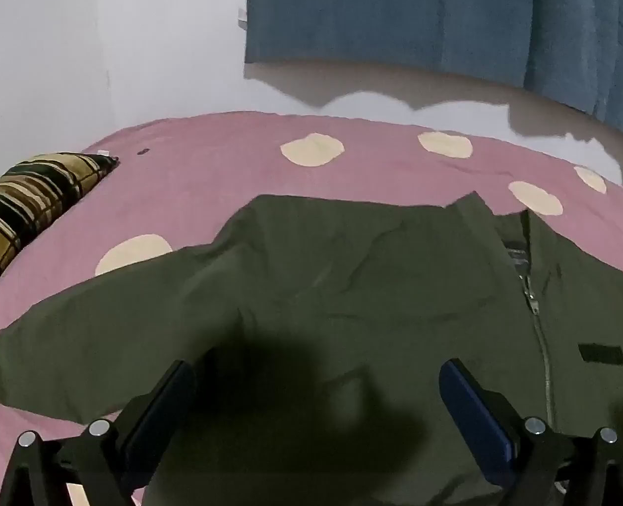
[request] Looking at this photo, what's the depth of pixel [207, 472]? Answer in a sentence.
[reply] In this image, the depth of pixel [207, 472] is roughly 14.0cm.
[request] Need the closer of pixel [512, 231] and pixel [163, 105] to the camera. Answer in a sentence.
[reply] Between pixel [163, 105] and pixel [512, 231], the nearer to the camera turns out to be pixel [512, 231].
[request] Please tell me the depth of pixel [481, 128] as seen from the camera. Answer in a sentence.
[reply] The range from the camera to pixel [481, 128] is 69.1cm.
